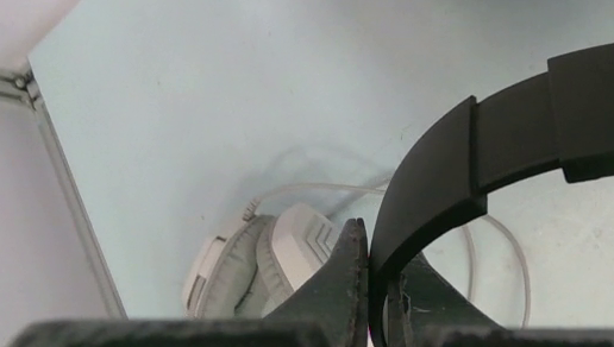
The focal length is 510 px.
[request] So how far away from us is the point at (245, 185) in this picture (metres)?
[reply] Approximately 0.528 m
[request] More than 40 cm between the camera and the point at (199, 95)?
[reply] Yes
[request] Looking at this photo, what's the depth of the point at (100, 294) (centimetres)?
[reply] Approximately 66.1 cm
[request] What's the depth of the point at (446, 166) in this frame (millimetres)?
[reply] Approximately 87 mm
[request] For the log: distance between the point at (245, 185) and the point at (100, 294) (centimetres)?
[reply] Approximately 26.4 cm
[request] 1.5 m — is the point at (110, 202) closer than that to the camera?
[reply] Yes
